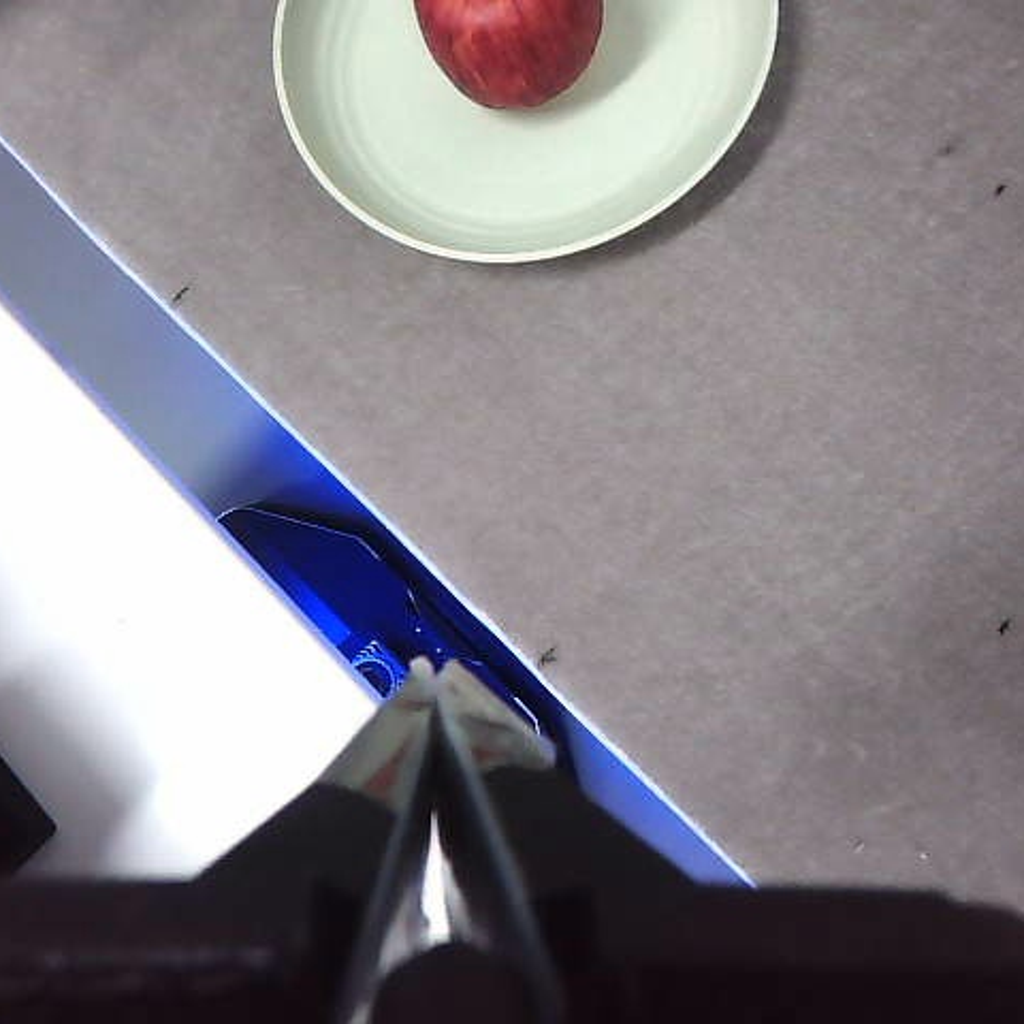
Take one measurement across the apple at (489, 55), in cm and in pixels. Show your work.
Real size ≈ 6.1 cm
Opposite edges: (432, 55), (592, 55)
Size in the image = 592 - 432 = 160 px
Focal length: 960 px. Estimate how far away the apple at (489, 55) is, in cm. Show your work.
Distance from the camera = focal length * real size / size in the image = 960 * 6.1 / 160 = 36.6 cm
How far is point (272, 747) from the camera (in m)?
0.380
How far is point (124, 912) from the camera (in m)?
0.055
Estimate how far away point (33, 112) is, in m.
0.443
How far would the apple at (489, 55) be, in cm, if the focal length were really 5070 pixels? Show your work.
Distance from the camera = focal length * real size / size in the image = 5070 * 6.1 / 160 = 193.3 cm
